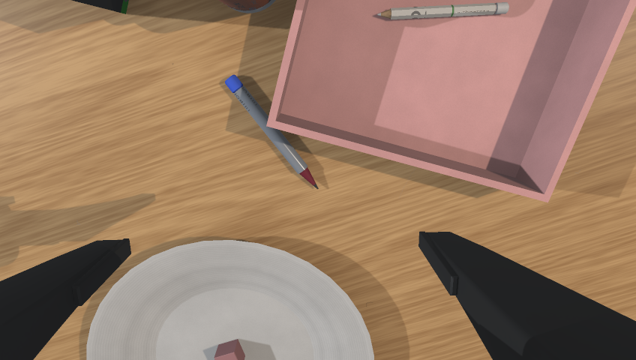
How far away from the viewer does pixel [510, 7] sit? Estimated at 294 mm.
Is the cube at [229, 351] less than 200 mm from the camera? No.
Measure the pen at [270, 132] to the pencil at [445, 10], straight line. Roughly 149 mm.
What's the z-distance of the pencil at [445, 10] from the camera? Around 288 mm.
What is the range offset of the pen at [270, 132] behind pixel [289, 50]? Roughly 50 mm.
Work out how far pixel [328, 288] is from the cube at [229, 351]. Just about 101 mm.
